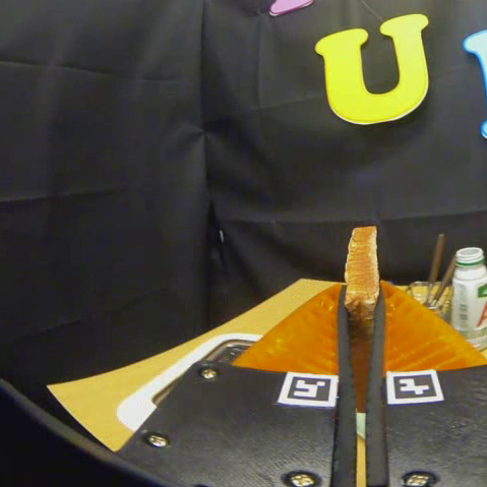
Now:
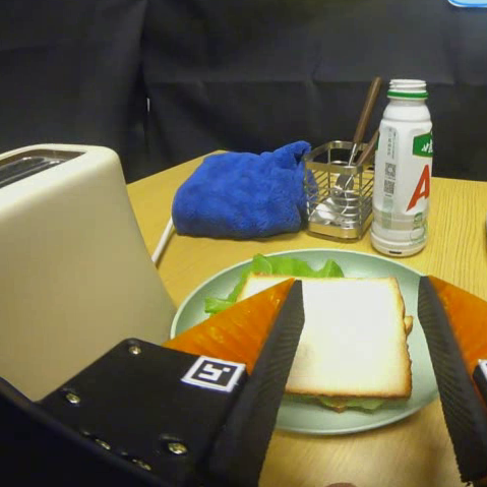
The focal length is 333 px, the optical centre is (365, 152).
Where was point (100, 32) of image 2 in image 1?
[167, 172]
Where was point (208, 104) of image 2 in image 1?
[287, 237]
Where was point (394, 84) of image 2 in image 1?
[459, 257]
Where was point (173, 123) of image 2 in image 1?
[253, 257]
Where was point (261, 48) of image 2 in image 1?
[329, 189]
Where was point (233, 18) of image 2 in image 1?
[296, 162]
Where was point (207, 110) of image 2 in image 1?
[287, 242]
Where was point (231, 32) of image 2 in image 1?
[297, 174]
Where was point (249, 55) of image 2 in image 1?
[318, 196]
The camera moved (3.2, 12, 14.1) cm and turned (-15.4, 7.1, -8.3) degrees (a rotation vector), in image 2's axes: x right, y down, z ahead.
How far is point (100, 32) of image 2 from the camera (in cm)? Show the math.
Match in image 1: (167, 172)
Lens distortion: too large to triangulate
Estimated depth: about 59.7 cm
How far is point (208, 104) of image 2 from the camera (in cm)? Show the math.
Match in image 1: (287, 237)
Lens distortion: too large to triangulate
Estimated depth: about 71.0 cm
